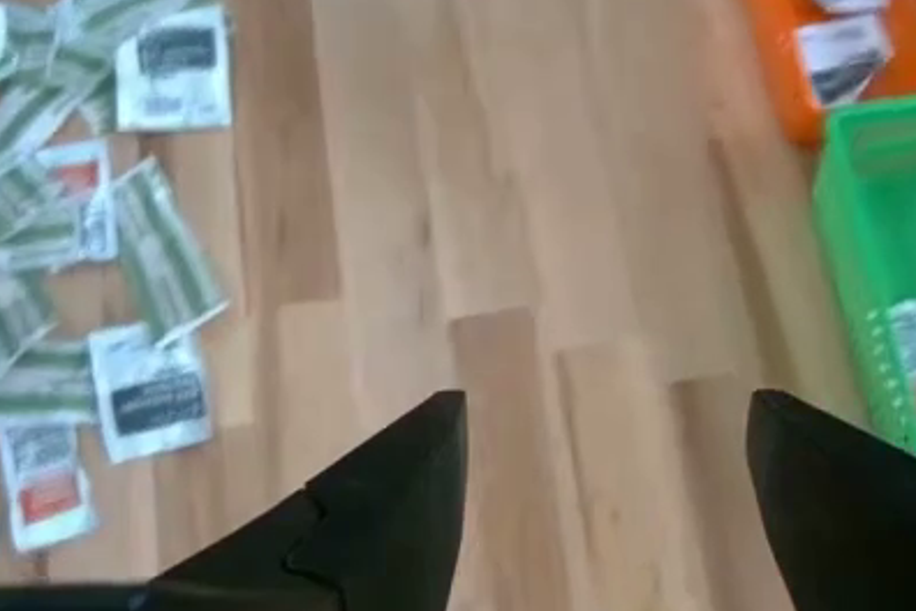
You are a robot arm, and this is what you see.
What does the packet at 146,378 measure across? 4.4 centimeters
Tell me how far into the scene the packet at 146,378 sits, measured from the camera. 31.9 centimeters
